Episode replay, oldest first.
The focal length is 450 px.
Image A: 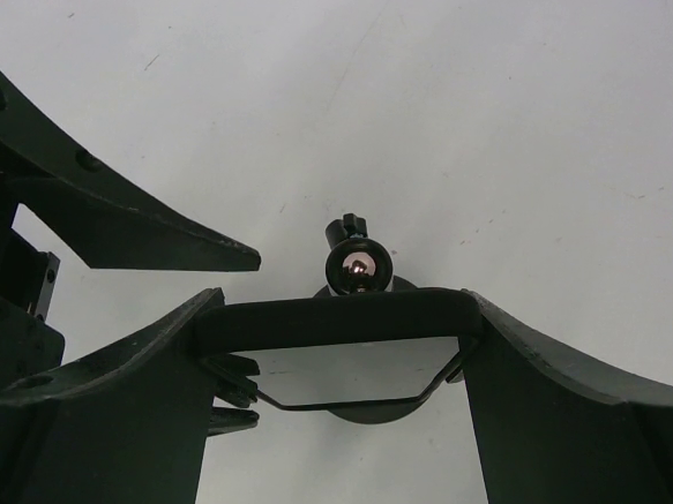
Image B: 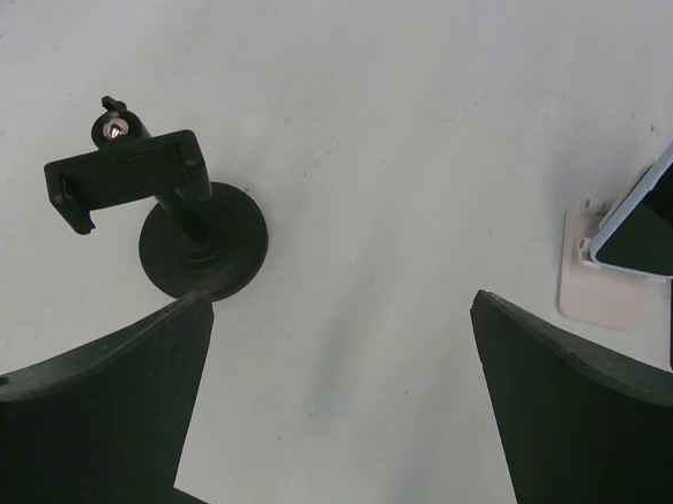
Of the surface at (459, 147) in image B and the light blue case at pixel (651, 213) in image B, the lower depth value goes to the light blue case at pixel (651, 213) in image B.
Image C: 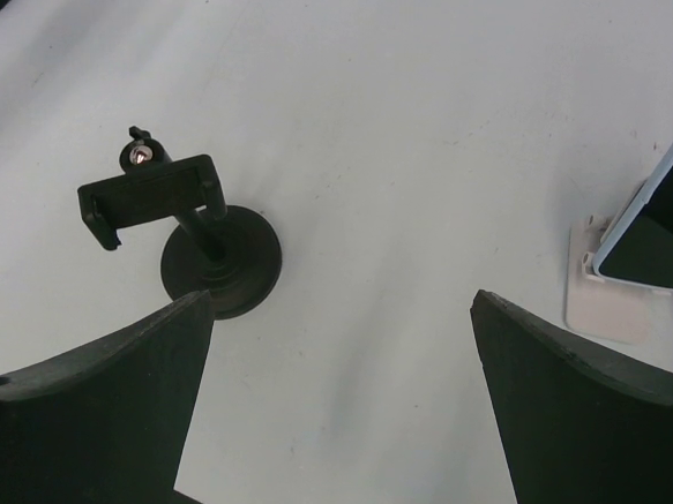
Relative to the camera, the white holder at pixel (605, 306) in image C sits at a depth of 15 inches.
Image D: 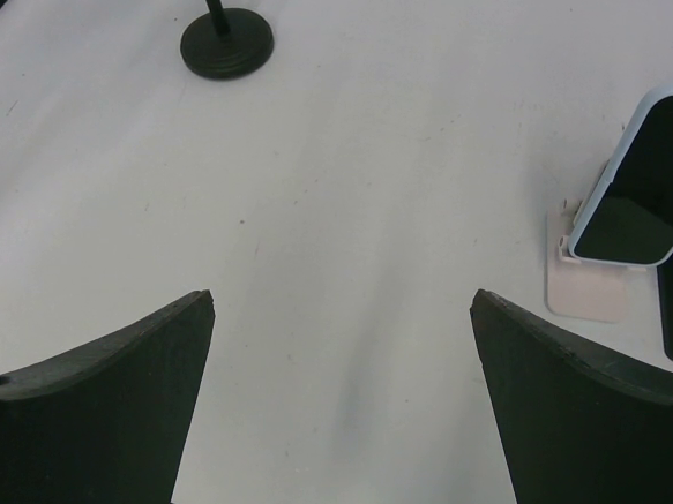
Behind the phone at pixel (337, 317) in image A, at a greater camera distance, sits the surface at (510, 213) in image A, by 11 inches.
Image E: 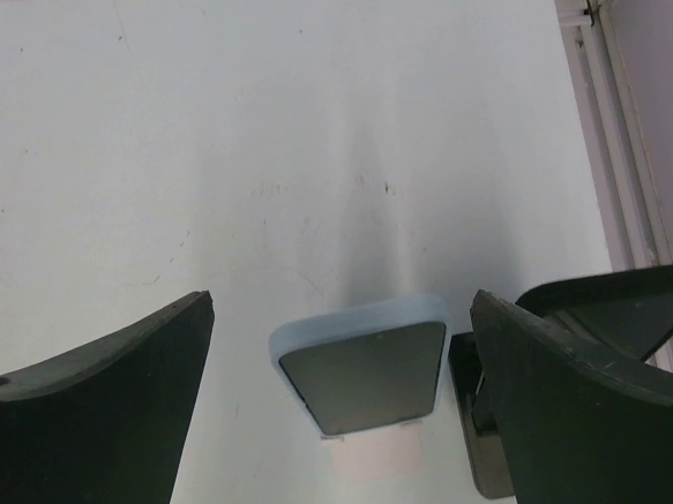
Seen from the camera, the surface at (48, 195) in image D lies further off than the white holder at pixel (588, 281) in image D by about 3 inches.
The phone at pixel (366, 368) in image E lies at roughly 8 inches from the camera.
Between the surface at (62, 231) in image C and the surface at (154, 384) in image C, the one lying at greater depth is the surface at (62, 231) in image C.
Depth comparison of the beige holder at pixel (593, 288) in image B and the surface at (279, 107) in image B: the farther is the surface at (279, 107) in image B.
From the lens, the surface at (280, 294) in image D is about 17 inches away.
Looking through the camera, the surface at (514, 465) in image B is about 4 inches away.
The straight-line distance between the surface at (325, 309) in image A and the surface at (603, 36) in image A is 19 inches.
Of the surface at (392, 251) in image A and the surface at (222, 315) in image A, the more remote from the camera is the surface at (392, 251) in image A.
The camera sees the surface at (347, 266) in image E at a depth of 14 inches.
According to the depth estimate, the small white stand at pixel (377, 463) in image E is 13 inches from the camera.
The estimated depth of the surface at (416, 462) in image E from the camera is 13 inches.
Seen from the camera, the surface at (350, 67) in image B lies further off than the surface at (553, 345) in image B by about 15 inches.
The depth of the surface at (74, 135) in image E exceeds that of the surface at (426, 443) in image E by 4 inches.
